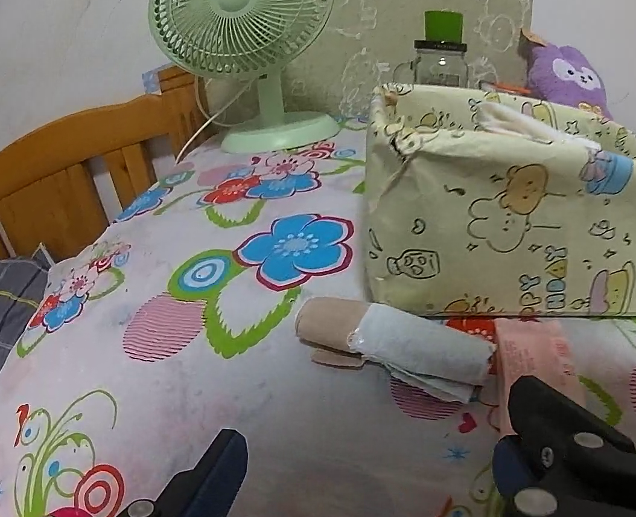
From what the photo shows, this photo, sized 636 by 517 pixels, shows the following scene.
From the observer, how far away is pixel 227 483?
86 millimetres

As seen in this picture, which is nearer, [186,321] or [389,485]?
[389,485]

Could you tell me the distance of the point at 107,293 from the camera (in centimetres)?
25.2

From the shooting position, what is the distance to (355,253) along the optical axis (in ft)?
0.82

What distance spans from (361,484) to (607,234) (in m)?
0.16

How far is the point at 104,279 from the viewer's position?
0.879 ft

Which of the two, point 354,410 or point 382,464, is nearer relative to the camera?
point 382,464

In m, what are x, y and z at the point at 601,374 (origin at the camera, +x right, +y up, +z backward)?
(0.142, -0.052, -0.140)

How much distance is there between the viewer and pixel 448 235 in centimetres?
15.1

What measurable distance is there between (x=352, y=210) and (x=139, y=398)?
0.21 meters

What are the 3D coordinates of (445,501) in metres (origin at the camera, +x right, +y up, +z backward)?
(0.045, -0.087, -0.107)

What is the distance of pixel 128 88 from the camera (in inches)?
23.78

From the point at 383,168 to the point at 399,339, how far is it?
2.91 inches

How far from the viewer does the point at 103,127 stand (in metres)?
0.62

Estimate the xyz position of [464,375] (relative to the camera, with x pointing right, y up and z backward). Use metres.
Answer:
(0.061, -0.048, -0.141)

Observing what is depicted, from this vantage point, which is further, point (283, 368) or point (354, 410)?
point (283, 368)

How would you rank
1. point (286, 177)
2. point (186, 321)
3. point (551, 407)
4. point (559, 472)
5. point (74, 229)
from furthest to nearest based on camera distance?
point (74, 229)
point (286, 177)
point (186, 321)
point (551, 407)
point (559, 472)

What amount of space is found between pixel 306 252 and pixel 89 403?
0.555 feet

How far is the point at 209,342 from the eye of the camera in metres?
0.19

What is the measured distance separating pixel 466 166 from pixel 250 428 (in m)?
0.14

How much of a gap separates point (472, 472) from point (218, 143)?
1.879ft

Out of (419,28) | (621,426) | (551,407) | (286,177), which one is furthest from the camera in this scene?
(419,28)

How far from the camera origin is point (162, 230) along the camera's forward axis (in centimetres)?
32.1
